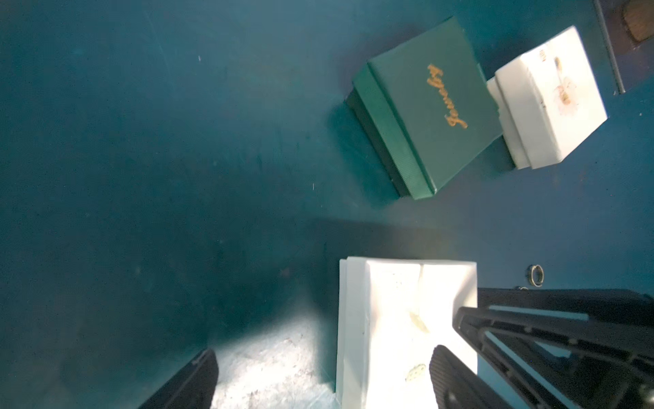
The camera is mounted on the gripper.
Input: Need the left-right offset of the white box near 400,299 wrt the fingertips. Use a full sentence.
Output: I need to move sideways to line up with the white box near 400,299, and the move is 43 millimetres right.
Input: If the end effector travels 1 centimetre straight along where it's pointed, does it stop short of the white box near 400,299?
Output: Yes.
